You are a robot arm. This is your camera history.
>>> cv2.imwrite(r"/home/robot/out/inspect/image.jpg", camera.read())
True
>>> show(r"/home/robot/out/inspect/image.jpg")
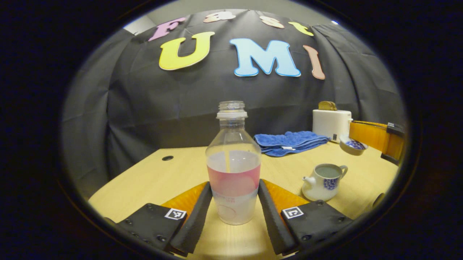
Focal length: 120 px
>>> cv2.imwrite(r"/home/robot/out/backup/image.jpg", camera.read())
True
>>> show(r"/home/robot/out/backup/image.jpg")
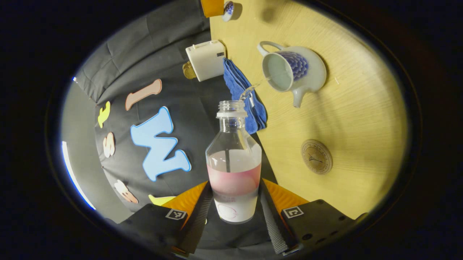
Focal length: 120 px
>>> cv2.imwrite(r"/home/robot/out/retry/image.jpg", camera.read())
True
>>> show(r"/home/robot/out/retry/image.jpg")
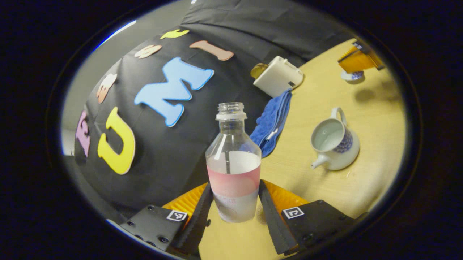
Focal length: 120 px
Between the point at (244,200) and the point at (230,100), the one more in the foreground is the point at (244,200).
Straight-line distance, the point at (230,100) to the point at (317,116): 38.2 centimeters.
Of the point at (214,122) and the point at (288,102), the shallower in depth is the point at (288,102).
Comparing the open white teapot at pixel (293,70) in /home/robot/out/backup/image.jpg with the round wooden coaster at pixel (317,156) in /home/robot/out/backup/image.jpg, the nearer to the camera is the open white teapot.
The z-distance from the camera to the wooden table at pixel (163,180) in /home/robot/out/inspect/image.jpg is 27.5 centimeters.
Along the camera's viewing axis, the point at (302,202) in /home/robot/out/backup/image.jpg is 6.8 centimeters out.
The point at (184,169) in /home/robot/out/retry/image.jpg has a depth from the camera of 44.5 centimeters.
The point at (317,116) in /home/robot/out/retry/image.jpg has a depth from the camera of 23.6 centimeters.
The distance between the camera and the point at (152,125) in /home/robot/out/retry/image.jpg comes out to 43.2 centimeters.
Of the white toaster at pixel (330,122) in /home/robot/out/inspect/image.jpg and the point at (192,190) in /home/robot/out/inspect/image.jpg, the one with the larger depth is the white toaster at pixel (330,122) in /home/robot/out/inspect/image.jpg.
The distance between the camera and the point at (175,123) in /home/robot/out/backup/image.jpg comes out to 49.7 centimeters.
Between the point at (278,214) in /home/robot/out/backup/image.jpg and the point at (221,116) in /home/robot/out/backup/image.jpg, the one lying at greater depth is the point at (221,116) in /home/robot/out/backup/image.jpg.
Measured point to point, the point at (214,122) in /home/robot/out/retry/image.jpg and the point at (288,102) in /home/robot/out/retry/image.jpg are 32.2 centimeters apart.
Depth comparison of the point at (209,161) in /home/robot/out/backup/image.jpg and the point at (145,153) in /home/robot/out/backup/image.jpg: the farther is the point at (145,153) in /home/robot/out/backup/image.jpg.
